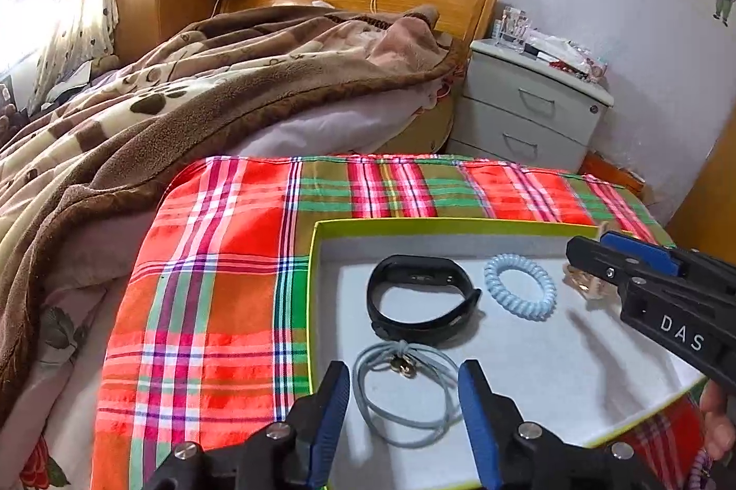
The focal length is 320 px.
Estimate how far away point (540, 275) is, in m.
0.22
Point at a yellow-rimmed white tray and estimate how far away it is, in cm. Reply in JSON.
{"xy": [579, 373], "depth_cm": 17.7}
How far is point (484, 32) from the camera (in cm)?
83.9
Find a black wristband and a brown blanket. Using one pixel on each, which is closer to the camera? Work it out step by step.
Black wristband: pixel (408, 270), depth ≈ 19.0 cm
Brown blanket: pixel (333, 58), depth ≈ 45.5 cm
Compare the depths: 19.0 < 45.5
Closer to the camera: black wristband
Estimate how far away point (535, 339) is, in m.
0.19
